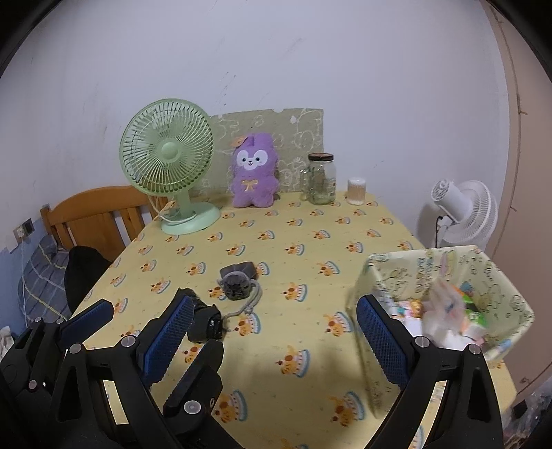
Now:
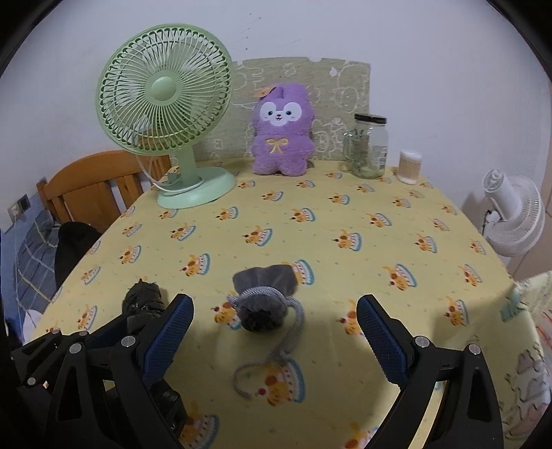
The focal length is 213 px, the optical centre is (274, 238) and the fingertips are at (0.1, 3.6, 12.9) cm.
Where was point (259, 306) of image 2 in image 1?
[233, 281]
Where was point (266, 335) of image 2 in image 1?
[239, 301]
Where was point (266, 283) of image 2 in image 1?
[238, 270]
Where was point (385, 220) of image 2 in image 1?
[326, 234]
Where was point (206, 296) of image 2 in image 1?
[204, 285]
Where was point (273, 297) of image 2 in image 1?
[241, 276]
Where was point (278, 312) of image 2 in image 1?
[244, 285]
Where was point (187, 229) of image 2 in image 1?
[187, 248]
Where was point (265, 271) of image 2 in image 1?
[238, 266]
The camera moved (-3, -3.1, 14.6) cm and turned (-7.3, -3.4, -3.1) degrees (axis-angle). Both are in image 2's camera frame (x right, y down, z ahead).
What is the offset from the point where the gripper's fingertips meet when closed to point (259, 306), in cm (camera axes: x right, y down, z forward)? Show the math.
In image 1: (233, 281)
Lens distortion: small
With the camera's turn undone = (233, 281) rotated by (7.3, 3.4, 3.1) degrees = (245, 251)
Disparity in y = 251 - 306 = -55 px
Pixels from centre = 251 - 238 = 13 px
Depth = (focal length * move down - pixels from centre * move ahead) / disparity = (213 * (-3.1) - 13 * 14.6) / (-55) = (-660.3 - 189.8) / (-55) = -850.1 / (-55) = 15.5 cm
Right of the camera ≈ -1.2 cm
Down from the camera ≈ 5.1 cm
Offset = (right, down, depth) - fingertips = (-1.2, 5.1, 15.5) - (0.1, 3.6, 12.9) = (-1.3, 1.5, 2.6) cm
Between the fingers? no
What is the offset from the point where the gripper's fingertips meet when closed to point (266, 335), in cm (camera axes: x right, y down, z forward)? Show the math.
In image 1: (239, 301)
Lens distortion: small
With the camera's turn undone = (239, 301) rotated by (7.3, 3.4, 3.1) degrees = (250, 270)
Disparity in y = 270 - 335 = -65 px
Pixels from centre = 270 - 238 = 32 px
Depth = (focal length * move down - pixels from centre * move ahead) / disparity = (213 * (-3.1) - 32 * 14.6) / (-65) = (-660.3 - 467.2) / (-65) = -1127.5 / (-65) = 17.3 cm
Right of the camera ≈ -0.7 cm
Down from the camera ≈ 8.6 cm
Offset = (right, down, depth) - fingertips = (-0.7, 8.6, 17.3) - (0.1, 3.6, 12.9) = (-0.8, 5.0, 4.4) cm
Between the fingers? no
